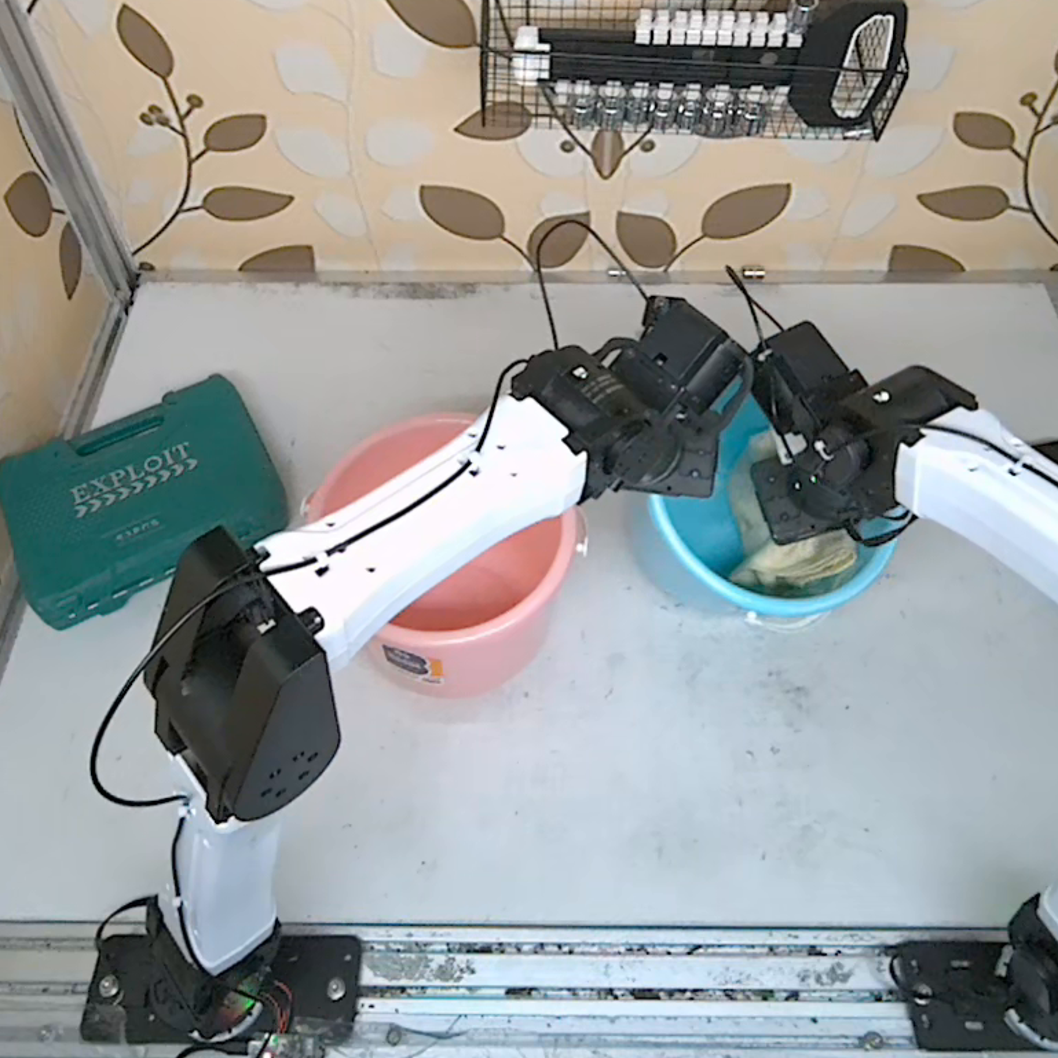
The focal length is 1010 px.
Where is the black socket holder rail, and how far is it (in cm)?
(727, 70), 87.1 cm
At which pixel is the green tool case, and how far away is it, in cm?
(98, 517), 96.2 cm
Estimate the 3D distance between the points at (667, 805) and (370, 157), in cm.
73.0
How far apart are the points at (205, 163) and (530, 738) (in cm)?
71.1
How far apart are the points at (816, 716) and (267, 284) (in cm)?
78.6
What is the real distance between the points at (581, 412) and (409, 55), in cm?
59.1
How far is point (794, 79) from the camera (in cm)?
86.5
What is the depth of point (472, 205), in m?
1.183
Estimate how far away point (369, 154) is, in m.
1.126
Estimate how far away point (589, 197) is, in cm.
117.3
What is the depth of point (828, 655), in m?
0.925
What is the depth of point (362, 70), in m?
1.046
